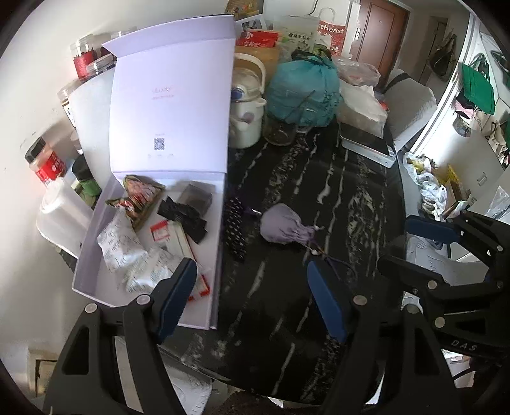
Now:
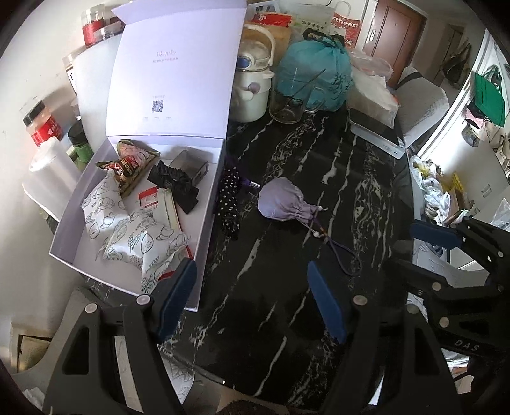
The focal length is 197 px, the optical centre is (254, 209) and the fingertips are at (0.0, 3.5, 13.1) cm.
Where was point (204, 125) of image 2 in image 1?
[205, 160]
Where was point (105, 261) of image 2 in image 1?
[128, 293]
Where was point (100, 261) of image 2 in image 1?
[122, 292]
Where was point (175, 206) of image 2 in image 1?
[186, 237]
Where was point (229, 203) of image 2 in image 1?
[235, 232]
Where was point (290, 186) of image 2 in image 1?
[288, 213]
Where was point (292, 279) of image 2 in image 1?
[295, 294]
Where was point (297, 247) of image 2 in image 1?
[298, 265]
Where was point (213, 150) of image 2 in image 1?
[216, 183]
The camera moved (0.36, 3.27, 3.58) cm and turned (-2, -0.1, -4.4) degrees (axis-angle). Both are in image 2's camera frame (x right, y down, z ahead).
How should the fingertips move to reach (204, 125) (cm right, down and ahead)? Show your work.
Match in image 1: (205, 160)
Lens distortion: too large to triangulate
Depth by eye ≈ 29.1 cm
Right of the camera ≈ -8.0 cm
Down from the camera ≈ -13.6 cm
Offset = (right, down, depth) - fingertips = (-8.0, -13.6, 29.1) - (0.0, 3.5, 13.1) = (-8.0, -17.1, 16.0) cm
Between the fingers? no
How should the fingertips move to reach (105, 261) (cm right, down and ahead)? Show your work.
Match in image 1: (128, 293)
Lens distortion: too large to triangulate
Depth by eye ≈ 23.0 cm
Right of the camera ≈ -22.7 cm
Down from the camera ≈ 7.9 cm
Offset = (right, down, depth) - fingertips = (-22.7, 7.9, 23.0) - (0.0, 3.5, 13.1) = (-22.7, 4.4, 9.9) cm
Between the fingers? no
